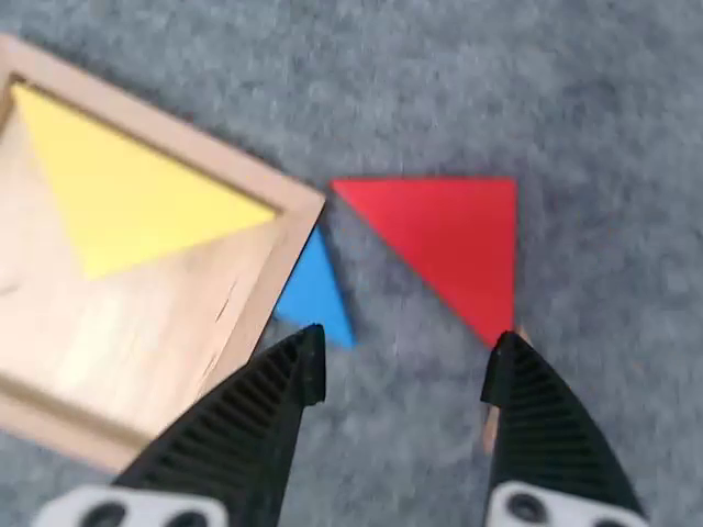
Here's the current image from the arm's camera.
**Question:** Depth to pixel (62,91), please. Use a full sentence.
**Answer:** The camera depth at pixel (62,91) is 16.9 cm.

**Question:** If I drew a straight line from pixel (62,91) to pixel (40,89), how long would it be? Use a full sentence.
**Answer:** Taking depth into account, pixel (62,91) and pixel (40,89) are 0.9 cm apart.

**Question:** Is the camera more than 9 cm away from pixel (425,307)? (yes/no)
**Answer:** Yes.

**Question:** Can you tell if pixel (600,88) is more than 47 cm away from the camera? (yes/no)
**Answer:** No.

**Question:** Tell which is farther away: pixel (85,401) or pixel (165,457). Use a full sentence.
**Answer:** Seen from the camera, of pixel (85,401) and pixel (165,457) the further one is pixel (85,401).

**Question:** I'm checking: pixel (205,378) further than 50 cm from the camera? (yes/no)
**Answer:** No.

